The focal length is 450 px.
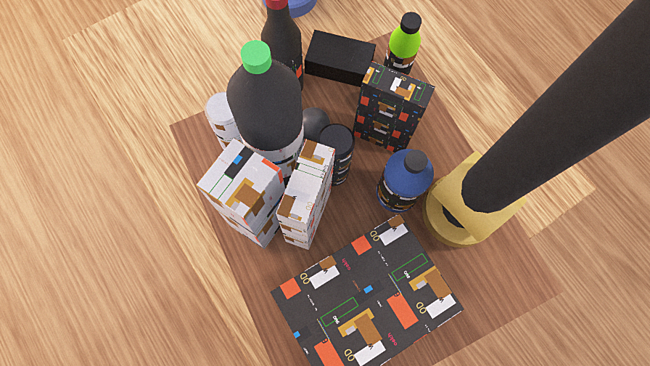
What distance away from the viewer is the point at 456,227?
0.683 meters

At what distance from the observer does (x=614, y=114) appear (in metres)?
0.314

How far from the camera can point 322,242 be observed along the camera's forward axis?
708 millimetres

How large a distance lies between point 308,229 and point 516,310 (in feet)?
1.164

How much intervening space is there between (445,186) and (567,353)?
946mm

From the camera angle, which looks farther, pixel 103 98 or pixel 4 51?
pixel 4 51

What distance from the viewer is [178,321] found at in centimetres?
125.6

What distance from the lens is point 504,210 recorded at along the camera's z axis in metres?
0.584

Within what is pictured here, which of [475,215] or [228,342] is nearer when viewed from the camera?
[475,215]

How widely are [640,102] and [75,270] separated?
1399mm

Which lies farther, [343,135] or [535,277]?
[535,277]

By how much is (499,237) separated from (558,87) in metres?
0.408

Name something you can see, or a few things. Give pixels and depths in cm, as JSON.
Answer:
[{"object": "box", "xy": [367, 299], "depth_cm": 62.2}, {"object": "can", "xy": [342, 147], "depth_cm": 61.3}, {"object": "ball", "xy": [314, 122], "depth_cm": 71.0}, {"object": "bottle", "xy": [404, 43], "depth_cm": 68.5}]

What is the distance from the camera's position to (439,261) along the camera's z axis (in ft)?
2.303

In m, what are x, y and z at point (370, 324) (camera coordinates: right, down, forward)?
(0.062, 0.193, 0.612)

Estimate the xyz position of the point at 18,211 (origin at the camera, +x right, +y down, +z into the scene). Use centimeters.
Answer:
(-92.1, 8.6, 134.3)

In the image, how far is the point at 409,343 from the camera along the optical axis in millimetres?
605

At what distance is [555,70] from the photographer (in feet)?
5.022
